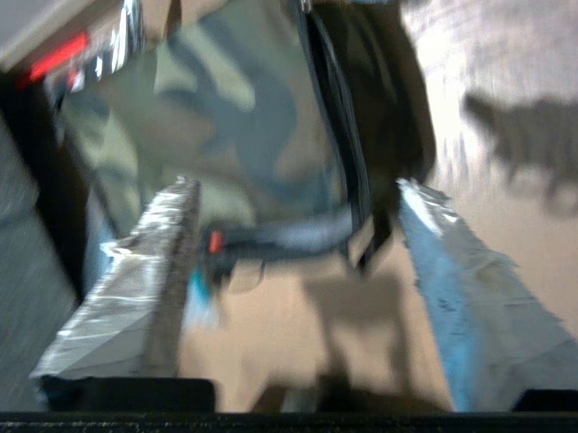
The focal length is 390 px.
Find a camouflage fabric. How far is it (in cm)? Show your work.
Pixel: (203, 113)
Edges: (169, 38), (225, 220)
Span in the image = sqrt((225 - 169)**2 + (220 - 38)**2) = 190 px
True span ~ 17.0 cm
Distance = focal length * true span / span in the image = 390 * 17.0 / 190 = 34.9 cm
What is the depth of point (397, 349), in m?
0.52
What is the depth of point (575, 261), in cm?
38.8
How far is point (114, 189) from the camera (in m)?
0.45
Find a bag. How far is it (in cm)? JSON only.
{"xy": [257, 107], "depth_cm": 31.7}
